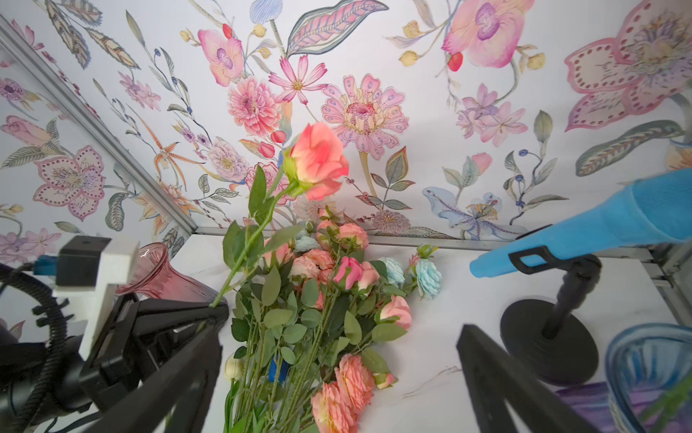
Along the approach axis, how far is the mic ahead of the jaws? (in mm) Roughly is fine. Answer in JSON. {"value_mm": 121}
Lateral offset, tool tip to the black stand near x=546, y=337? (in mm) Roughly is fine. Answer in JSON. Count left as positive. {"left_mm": -305}
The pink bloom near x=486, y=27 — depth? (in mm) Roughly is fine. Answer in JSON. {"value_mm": 297}
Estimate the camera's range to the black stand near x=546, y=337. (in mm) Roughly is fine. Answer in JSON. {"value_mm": 355}
